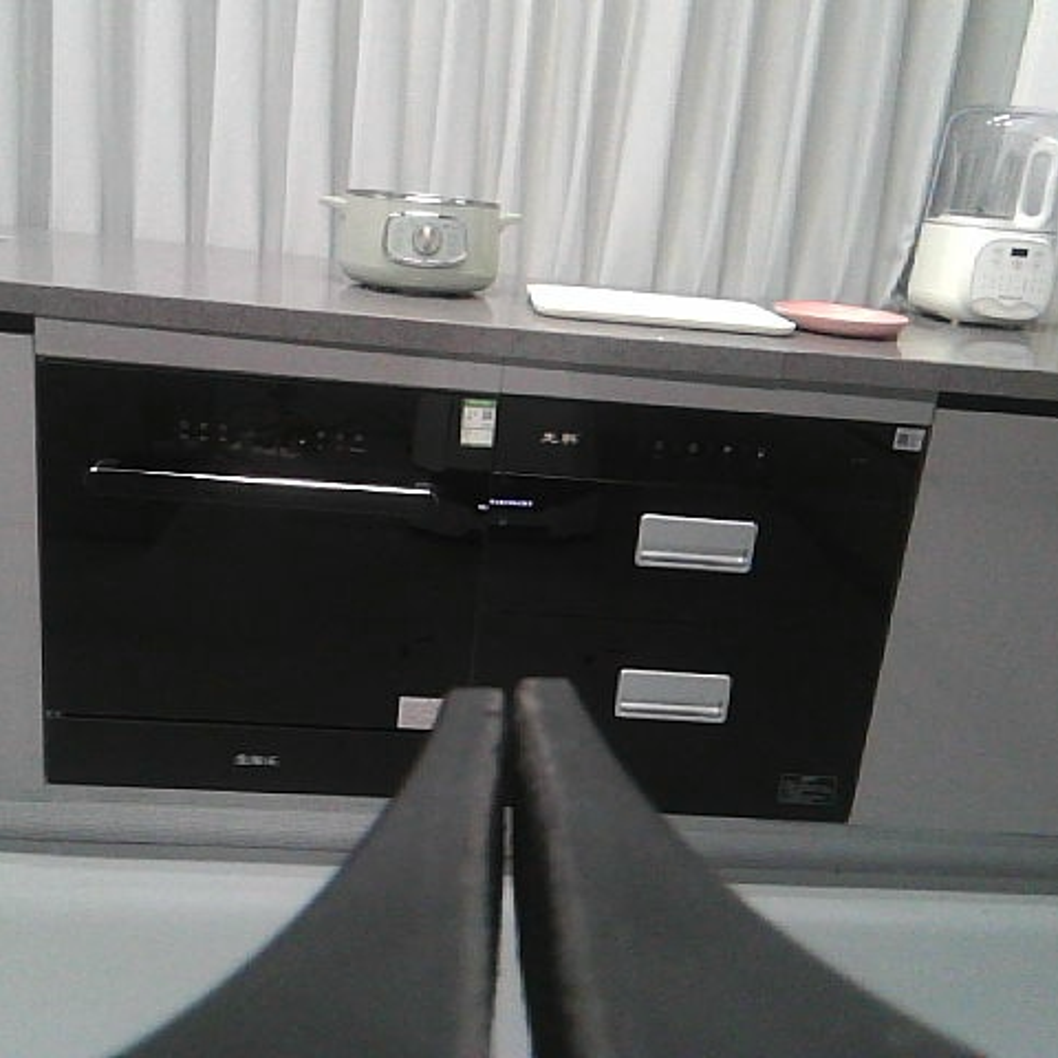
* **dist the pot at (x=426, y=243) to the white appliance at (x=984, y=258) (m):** 0.96
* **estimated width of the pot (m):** 0.13
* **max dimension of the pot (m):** 0.23
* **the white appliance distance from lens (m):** 1.83
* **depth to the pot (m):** 1.54
